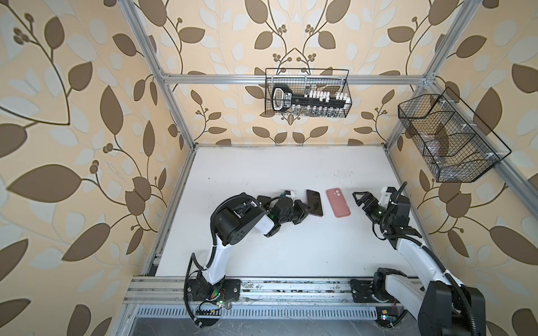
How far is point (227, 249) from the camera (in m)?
0.57
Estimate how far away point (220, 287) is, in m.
0.66
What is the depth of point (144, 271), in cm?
85.0
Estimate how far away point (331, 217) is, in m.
0.93
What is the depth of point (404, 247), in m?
0.57
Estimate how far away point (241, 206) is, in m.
0.61
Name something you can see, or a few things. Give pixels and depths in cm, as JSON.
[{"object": "side wire basket", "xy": [430, 120], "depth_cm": 87.8}, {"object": "aluminium front rail", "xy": [141, 293], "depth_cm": 76.0}]
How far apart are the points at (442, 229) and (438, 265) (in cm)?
49.6
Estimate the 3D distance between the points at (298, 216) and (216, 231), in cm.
38.0
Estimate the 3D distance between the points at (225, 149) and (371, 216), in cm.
85.2
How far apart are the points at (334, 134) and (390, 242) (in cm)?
70.0
